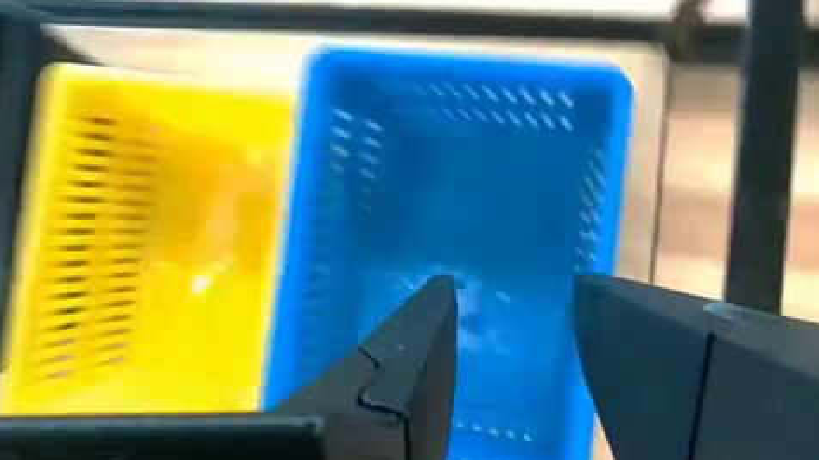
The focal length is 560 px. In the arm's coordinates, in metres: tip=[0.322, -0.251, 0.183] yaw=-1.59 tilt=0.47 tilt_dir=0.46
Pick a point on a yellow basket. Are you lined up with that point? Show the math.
Yellow basket: pixel (152, 222)
Going straight down, the gripper lands at: (564, 260)
Offset right in the image ≈ -0.209 m
Offset up in the image ≈ 0.018 m
Image right, in the arm's axes = (cos(yaw), sin(yaw)) = (cos(-1.59), sin(-1.59)) = (-0.019, -1.000)
Image up, in the arm's axes = (-sin(yaw), cos(yaw)) = (1.000, -0.019)
Move = offset right · image right + offset up · image up = -0.209 · (-0.019, -1.000) + 0.018 · (1.000, -0.019) = (0.022, 0.209) m
New position = tip + move = (0.322, -0.251) + (0.022, 0.209) = (0.344, -0.042) m
Distance to move = √(0.022² + 0.209²) = 0.210 m
Lined up (within 0.02 m)? 0.210 ≥ 0.02, so no
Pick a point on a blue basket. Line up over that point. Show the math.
Blue basket: pixel (463, 149)
Going straight down, the gripper lands at: (564, 260)
Offset right in the image ≈ -0.047 m
Offset up in the image ≈ 0.052 m
Image right, in the arm's axes = (cos(yaw), sin(yaw)) = (cos(-1.59), sin(-1.59)) = (-0.019, -1.000)
Image up, in the arm's axes = (-sin(yaw), cos(yaw)) = (1.000, -0.019)
Move = offset right · image right + offset up · image up = -0.047 · (-0.019, -1.000) + 0.052 · (1.000, -0.019) = (0.053, 0.046) m
New position = tip + move = (0.322, -0.251) + (0.053, 0.046) = (0.375, -0.205) m
Distance to move = √(0.053² + 0.046²) = 0.070 m
Lined up before the move (within 0.02 m)? 0.070 ≥ 0.02, so no
